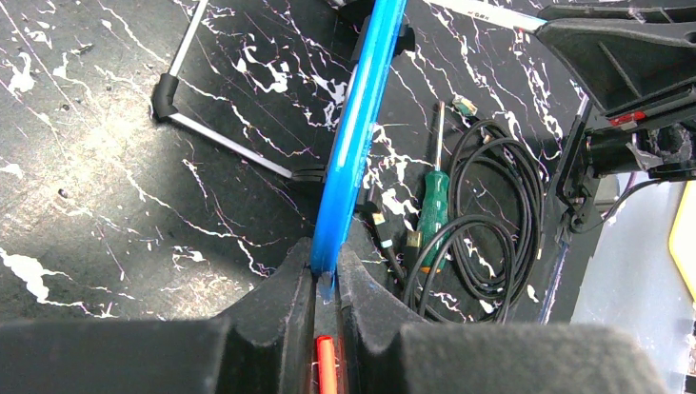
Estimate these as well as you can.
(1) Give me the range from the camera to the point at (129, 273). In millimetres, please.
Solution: Roughly 225 mm from the viewpoint.
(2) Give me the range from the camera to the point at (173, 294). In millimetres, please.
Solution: Roughly 238 mm from the viewpoint.
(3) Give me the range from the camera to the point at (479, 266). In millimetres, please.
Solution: Roughly 409 mm from the viewpoint.
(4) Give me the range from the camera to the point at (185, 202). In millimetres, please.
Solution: Roughly 247 mm from the viewpoint.
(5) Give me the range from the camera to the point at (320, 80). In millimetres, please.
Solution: Roughly 316 mm from the viewpoint.
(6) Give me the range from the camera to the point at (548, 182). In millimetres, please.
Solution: Roughly 501 mm from the viewpoint.
